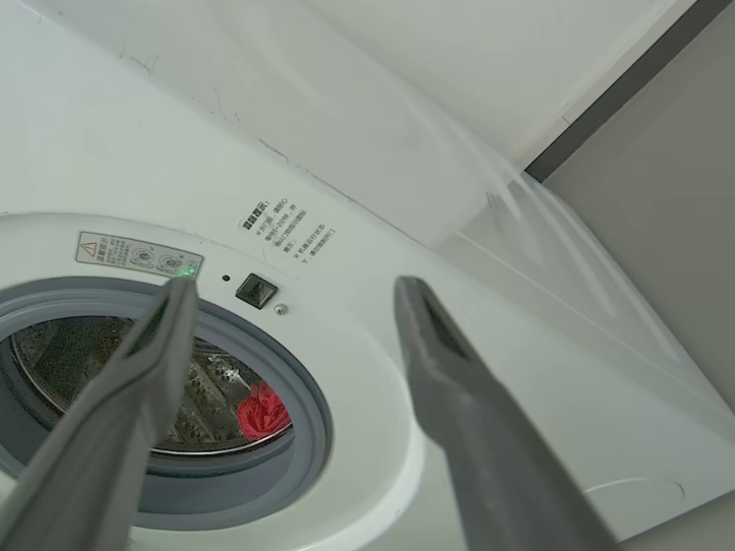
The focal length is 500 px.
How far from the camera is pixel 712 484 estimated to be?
1.573 feet

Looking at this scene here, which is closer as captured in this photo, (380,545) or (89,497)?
(89,497)

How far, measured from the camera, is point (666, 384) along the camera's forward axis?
441 millimetres

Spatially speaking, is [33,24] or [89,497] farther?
[33,24]

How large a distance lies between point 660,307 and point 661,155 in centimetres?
24.4

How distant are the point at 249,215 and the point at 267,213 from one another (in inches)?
0.41

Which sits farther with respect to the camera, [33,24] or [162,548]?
[162,548]

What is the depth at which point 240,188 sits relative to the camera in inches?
10.55

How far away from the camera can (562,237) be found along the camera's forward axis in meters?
0.621

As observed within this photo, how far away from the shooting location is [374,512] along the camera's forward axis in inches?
19.84

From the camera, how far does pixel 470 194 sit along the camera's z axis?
1.555 ft

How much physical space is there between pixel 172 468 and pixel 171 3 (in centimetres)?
49.7

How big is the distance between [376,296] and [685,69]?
29.36 inches

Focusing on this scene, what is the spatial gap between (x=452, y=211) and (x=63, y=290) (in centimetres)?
28.9

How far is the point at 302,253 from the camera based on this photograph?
29.6 cm

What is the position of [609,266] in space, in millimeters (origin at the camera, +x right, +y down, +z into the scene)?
(303, -12, 691)

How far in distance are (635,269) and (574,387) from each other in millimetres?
396

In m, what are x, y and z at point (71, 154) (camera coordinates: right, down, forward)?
(-0.158, -0.066, 0.247)

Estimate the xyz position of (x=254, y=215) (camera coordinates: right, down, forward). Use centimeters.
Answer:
(-6.4, -3.5, 27.8)

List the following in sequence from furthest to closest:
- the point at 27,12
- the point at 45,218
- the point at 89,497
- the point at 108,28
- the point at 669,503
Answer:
the point at 669,503
the point at 45,218
the point at 108,28
the point at 27,12
the point at 89,497

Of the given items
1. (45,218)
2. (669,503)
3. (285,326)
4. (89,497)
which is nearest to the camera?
(89,497)

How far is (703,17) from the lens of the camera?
79.9 cm

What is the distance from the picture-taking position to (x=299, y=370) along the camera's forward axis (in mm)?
388
